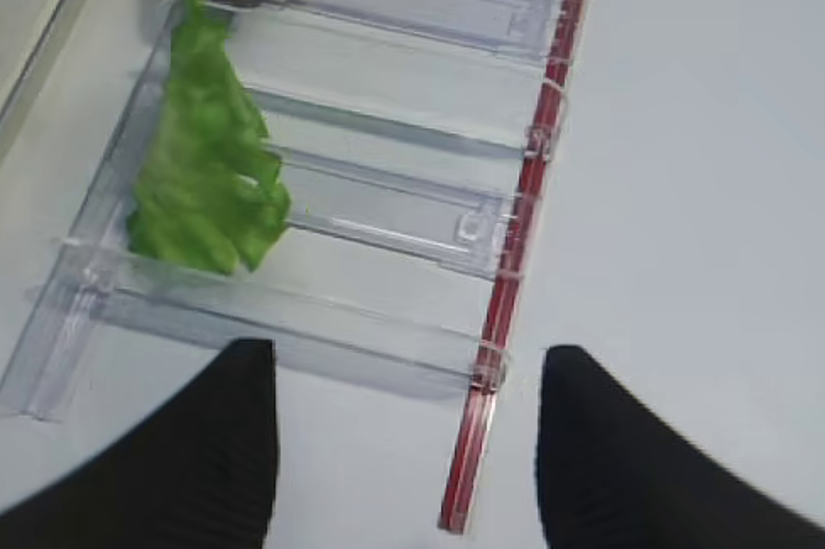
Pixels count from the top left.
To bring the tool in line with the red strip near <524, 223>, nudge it right.
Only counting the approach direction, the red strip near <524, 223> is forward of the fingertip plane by 8.9 inches.
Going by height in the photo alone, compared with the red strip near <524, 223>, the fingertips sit lower.
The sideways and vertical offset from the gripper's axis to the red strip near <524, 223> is 1.9 inches right and 2.6 inches down.
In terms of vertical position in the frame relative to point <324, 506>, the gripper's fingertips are further up.
